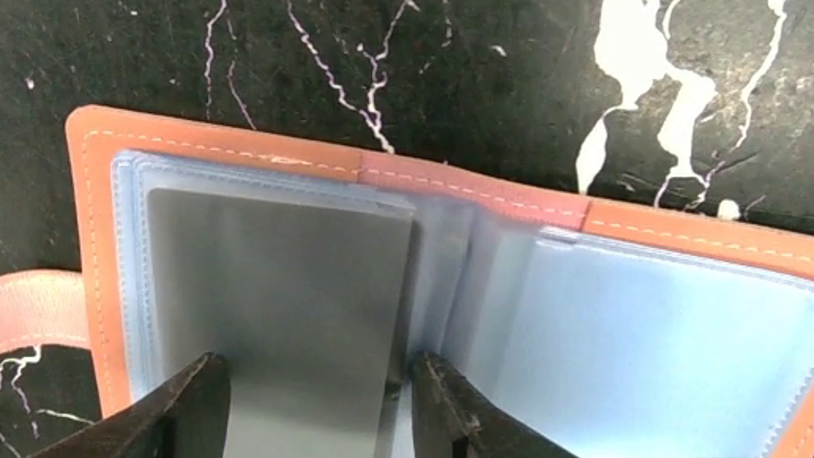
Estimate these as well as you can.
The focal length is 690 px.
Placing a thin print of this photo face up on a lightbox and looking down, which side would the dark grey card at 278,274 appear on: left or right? left
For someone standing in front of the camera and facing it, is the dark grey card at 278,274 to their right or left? right
